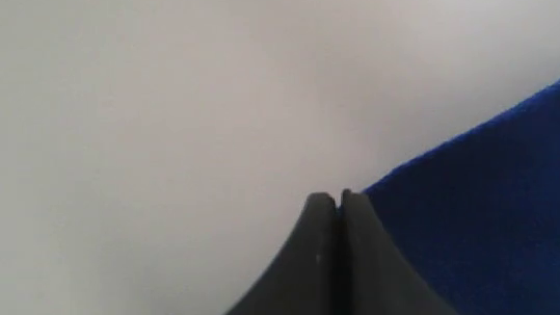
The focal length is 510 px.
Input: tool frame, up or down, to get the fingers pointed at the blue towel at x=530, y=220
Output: It's down.
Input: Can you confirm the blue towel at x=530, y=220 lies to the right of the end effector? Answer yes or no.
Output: Yes.
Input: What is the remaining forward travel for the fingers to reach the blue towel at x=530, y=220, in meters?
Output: Around 0.037 meters to go.
